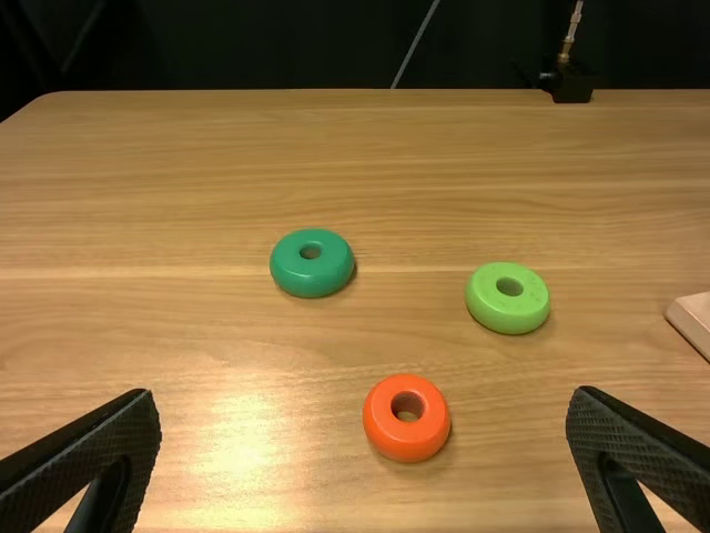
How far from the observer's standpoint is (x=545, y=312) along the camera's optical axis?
0.26 meters

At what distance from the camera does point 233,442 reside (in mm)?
218

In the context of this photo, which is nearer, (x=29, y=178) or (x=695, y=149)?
(x=29, y=178)

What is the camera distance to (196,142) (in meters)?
0.46

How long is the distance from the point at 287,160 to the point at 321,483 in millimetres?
313

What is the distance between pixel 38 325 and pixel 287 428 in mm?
180

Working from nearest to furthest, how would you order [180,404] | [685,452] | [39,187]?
1. [685,452]
2. [180,404]
3. [39,187]

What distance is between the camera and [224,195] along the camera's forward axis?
38.3 cm

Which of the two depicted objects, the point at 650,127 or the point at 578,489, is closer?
the point at 578,489

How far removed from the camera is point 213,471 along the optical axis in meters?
0.21

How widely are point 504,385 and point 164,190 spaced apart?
1.069 ft

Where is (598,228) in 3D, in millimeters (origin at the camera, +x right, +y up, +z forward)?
(196, 30, 352)

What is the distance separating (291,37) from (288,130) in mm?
171

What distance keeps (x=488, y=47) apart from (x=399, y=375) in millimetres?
534

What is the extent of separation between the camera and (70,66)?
577 millimetres

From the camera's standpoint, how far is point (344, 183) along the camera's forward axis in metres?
0.40

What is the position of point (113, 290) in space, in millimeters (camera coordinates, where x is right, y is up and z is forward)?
(-169, -18, 297)

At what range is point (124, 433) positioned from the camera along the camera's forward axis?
0.07 meters

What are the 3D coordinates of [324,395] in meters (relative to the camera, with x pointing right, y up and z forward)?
(-0.019, -0.072, 0.238)

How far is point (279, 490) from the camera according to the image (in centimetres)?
20.1

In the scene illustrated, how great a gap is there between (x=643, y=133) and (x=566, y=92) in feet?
0.35

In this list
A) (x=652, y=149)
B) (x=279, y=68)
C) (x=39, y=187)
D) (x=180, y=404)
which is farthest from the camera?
(x=279, y=68)

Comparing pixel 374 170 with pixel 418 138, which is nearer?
pixel 374 170
